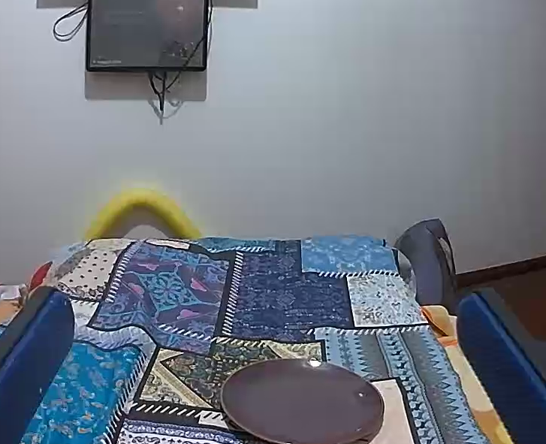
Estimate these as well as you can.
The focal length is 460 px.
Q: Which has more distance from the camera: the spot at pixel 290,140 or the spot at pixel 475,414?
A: The spot at pixel 290,140 is farther.
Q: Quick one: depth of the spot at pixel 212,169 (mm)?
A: Estimated at 1592mm.
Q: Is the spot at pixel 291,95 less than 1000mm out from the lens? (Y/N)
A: N
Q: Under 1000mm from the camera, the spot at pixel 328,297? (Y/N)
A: Y
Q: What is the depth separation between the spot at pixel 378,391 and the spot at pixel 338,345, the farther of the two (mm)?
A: Looks like 128mm.
